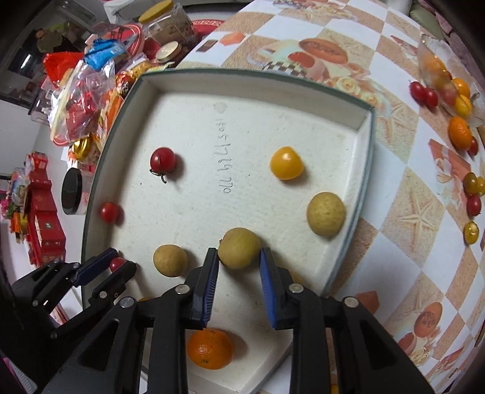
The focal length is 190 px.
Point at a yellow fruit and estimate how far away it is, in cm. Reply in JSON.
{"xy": [287, 166], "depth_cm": 11.3}
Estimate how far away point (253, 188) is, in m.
0.134
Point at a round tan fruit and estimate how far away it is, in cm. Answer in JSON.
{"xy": [326, 211], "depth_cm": 10.0}
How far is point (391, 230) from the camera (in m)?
0.108
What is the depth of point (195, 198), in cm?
14.4
